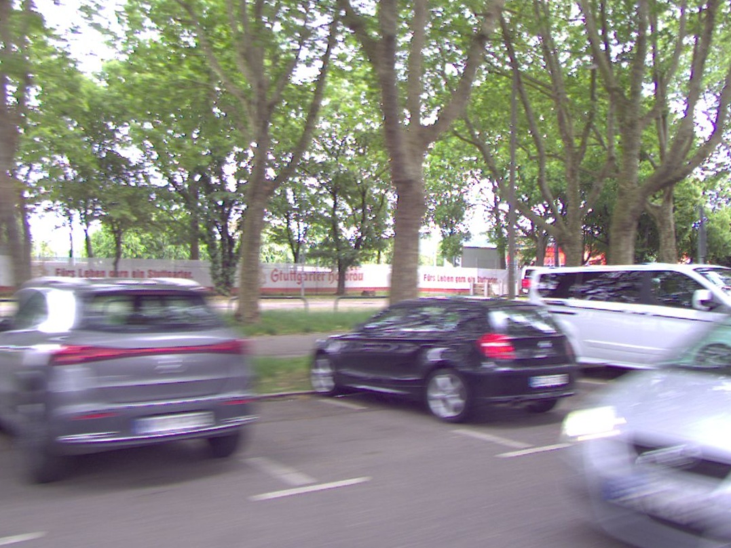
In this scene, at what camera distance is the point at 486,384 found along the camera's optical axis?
24.9 feet

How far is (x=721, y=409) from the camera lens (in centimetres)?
410

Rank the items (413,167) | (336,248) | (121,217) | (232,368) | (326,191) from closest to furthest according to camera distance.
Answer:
(232,368)
(413,167)
(121,217)
(336,248)
(326,191)

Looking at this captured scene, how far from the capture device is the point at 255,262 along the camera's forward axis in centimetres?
1922

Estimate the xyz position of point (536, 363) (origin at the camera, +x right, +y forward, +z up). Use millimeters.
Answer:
(1897, 7733, -966)

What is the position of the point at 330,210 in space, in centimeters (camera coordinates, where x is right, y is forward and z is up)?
(-289, 5352, 488)

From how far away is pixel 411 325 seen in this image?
8.68m

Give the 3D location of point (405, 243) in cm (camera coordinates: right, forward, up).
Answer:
(77, 1327, 58)

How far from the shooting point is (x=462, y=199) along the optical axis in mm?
65412

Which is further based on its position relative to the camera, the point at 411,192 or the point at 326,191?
the point at 326,191

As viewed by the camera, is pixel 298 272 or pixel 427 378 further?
pixel 298 272

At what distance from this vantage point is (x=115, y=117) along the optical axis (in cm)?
3787

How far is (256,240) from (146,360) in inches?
570

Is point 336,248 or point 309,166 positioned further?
point 336,248

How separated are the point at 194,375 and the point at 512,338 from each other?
383 centimetres

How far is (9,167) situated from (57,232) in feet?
112

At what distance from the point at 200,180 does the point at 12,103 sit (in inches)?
948

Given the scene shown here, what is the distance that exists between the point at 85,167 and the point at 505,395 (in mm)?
31407

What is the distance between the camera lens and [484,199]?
6936cm

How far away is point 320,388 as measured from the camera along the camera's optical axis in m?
9.92

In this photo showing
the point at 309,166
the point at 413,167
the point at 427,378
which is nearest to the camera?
the point at 427,378

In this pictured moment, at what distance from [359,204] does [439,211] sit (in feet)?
43.6

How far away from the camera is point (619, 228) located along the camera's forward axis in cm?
1746
